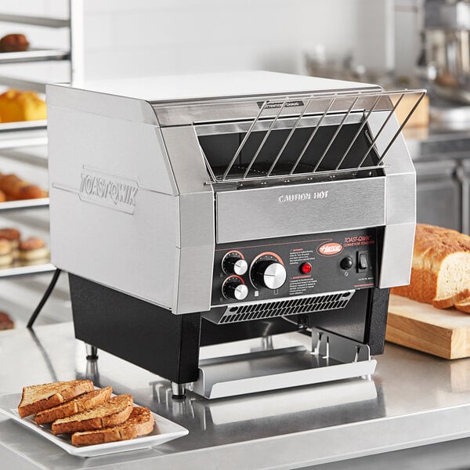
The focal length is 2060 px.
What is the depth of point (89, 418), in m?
2.560
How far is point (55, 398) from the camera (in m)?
2.654
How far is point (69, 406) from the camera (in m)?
2.609
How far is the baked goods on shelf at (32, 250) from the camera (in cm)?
468.3
